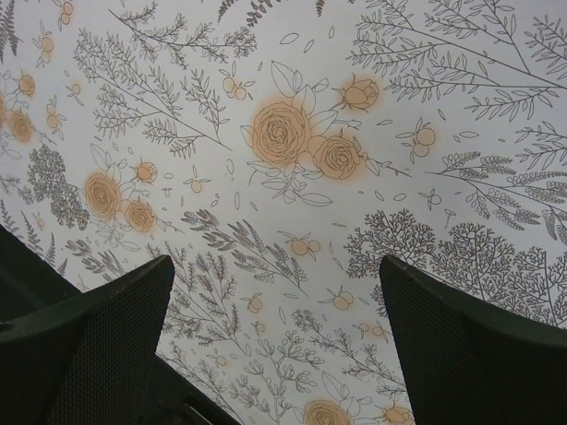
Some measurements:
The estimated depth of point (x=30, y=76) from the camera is 30.4 cm.
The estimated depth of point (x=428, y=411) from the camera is 10.2 cm.
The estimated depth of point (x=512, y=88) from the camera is 18.6 cm.
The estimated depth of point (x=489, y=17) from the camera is 18.2 cm.
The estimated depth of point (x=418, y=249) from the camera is 22.2 cm.
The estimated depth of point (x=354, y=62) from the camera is 21.0 cm.
